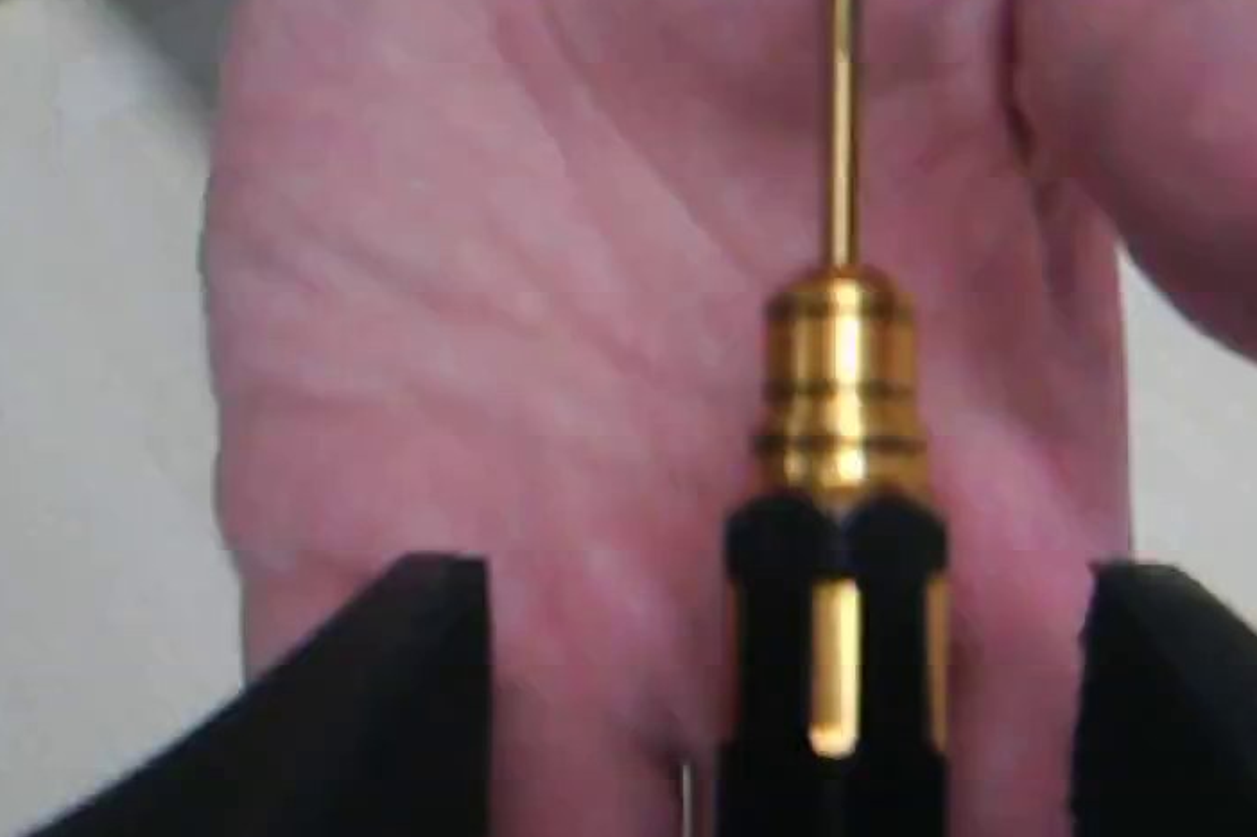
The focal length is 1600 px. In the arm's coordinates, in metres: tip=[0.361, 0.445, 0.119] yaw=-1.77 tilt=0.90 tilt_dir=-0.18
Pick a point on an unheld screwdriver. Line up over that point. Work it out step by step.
Unheld screwdriver: at (838, 382)
Going straight down, the gripper lands at: (786, 676)
Offset right in the picture ≈ 0.004 m
Offset up in the picture ≈ 0.018 m
Picture right, in the arm's axes = (cos(yaw), sin(yaw)) = (cos(-1.77), sin(-1.77)) = (-0.198, -0.980)
Picture up, in the arm's axes = (-sin(yaw), cos(yaw)) = (0.980, -0.198)
Move = offset right × picture right + offset up × picture up = 0.004 × (-0.198, -0.980) + 0.018 × (0.980, -0.198) = (0.017, -0.007) m
Target = tip + move = (0.361, 0.445) + (0.017, -0.007) = (0.378, 0.438) m
Length of the move = √(0.017² + (-0.007)²) = 0.018 m
Lined up before the move (within 0.02 m)? 0.018 < 0.02, so yes
